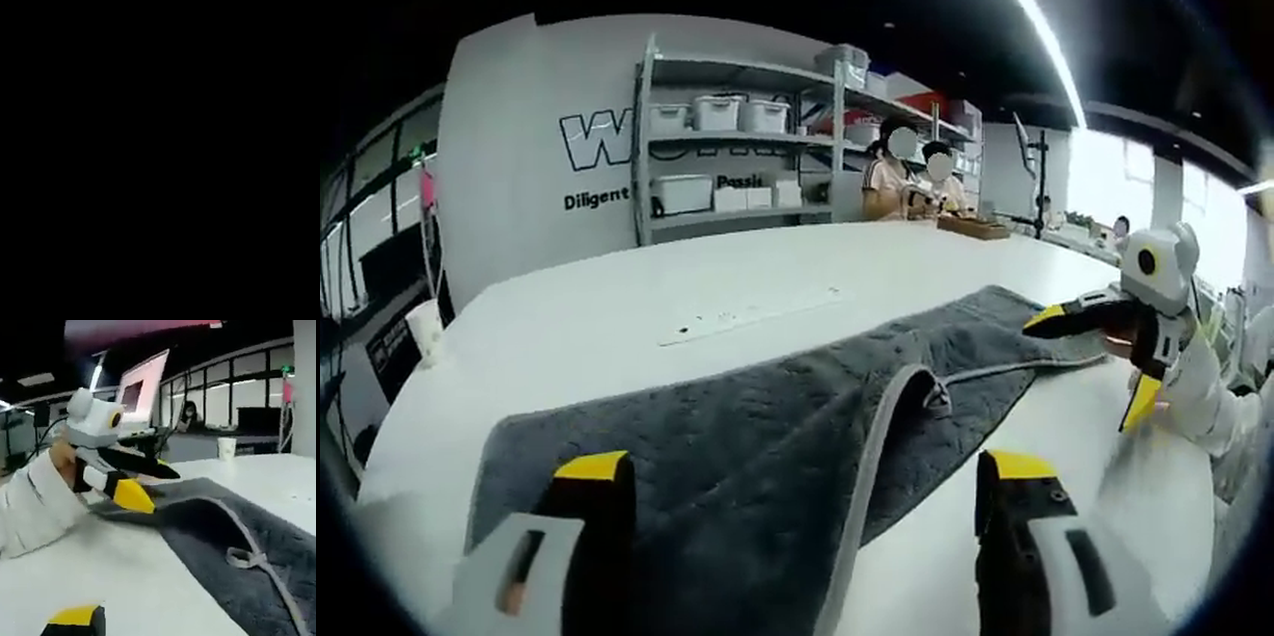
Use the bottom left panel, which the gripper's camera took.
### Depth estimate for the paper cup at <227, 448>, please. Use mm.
785 mm

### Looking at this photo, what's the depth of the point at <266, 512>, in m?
0.217 m

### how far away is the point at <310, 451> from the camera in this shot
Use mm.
2255 mm

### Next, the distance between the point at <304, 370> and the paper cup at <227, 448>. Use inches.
93.9 in

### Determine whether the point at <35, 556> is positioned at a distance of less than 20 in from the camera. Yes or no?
yes

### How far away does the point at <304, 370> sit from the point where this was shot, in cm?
210.5 cm

